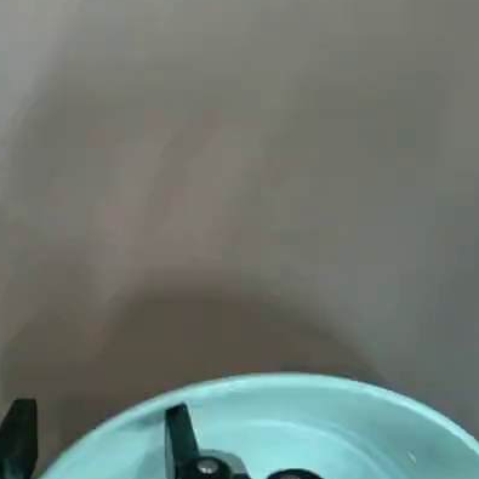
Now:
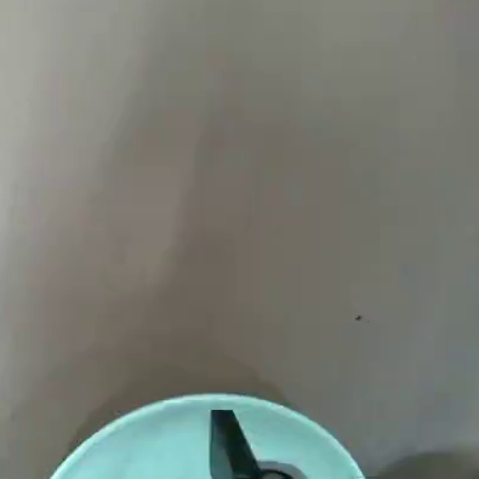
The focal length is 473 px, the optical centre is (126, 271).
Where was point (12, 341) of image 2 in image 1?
[33, 250]
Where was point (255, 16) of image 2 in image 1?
out of view
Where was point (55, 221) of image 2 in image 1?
[147, 46]
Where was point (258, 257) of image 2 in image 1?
[468, 183]
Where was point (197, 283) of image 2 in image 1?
[360, 207]
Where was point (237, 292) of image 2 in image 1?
[418, 236]
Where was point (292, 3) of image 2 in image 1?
out of view
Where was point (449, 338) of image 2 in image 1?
out of view
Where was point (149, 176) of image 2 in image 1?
out of view
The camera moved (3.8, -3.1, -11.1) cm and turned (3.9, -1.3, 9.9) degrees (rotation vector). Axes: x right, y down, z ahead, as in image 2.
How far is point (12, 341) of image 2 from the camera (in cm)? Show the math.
Same point in image 1: (33, 250)
Lens distortion: small
Without the rotation = (33, 250) rotated by (-3.9, 1.3, -9.9) degrees = (45, 297)
Parallax in y = 297 - 341 = -44 px
Pixels from centre = 297 - 271 = 26 px
Depth = (focal length * move down - pixels from centre * move ahead) / parallax = (473 * (-3.1) - 26 * (-11.1)) / (-44) = (-1466.3 - (-288.6)) / (-44) = -1177.7 / (-44) = 26.8 cm
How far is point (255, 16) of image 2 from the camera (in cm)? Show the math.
Same point in image 1: out of view, so can't triangulate
Estimated depth: about 25.0 cm
